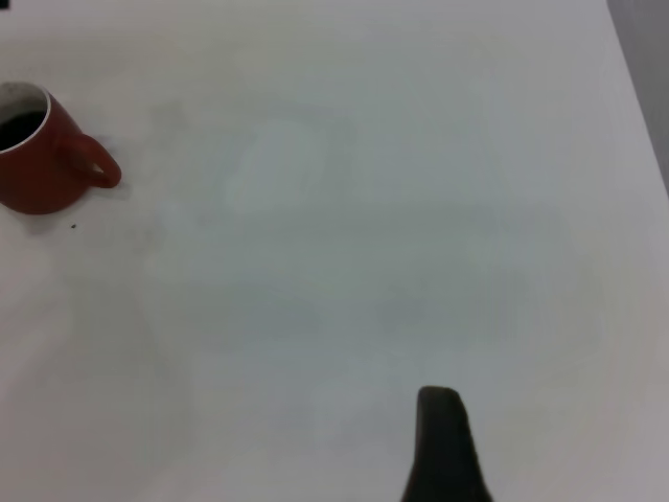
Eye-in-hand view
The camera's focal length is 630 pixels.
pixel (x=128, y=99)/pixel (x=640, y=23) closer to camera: pixel (x=128, y=99)
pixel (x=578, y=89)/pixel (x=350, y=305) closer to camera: pixel (x=350, y=305)
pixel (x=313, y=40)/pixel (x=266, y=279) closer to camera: pixel (x=266, y=279)
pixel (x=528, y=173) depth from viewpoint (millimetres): 586
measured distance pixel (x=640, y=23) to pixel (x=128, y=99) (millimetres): 609
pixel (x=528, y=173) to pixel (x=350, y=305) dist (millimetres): 212
